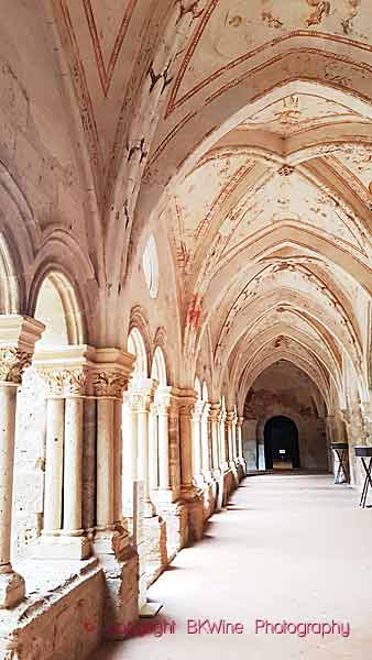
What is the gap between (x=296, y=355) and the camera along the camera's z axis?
25375 millimetres

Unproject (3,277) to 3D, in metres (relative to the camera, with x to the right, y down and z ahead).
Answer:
(-1.17, -0.34, 3.73)

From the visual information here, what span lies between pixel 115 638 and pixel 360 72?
18.4ft

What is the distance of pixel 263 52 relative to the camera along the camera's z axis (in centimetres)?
579

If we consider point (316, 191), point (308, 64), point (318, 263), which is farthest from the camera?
point (318, 263)

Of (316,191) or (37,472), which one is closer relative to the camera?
(37,472)

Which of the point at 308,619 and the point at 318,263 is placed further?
the point at 318,263

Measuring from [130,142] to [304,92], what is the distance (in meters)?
2.30

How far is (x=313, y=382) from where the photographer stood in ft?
94.7

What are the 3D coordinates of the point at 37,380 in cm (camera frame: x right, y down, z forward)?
(-147, 50, 573)

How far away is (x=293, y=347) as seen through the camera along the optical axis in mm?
24281

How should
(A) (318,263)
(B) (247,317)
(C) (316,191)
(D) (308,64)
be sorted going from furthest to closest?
1. (B) (247,317)
2. (A) (318,263)
3. (C) (316,191)
4. (D) (308,64)

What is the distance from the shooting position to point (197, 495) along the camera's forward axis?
32.2 feet

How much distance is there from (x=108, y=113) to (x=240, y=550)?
236 inches

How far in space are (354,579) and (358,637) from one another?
196 cm

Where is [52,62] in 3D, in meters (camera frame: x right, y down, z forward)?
(-1.04, -2.08, 4.50)

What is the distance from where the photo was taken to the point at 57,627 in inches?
147

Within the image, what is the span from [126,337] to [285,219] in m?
5.38

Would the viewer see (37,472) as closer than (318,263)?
Yes

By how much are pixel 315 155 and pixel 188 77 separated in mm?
2564

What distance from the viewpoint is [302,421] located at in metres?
30.2

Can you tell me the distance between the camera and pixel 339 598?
561 centimetres

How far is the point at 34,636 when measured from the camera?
3.37 metres
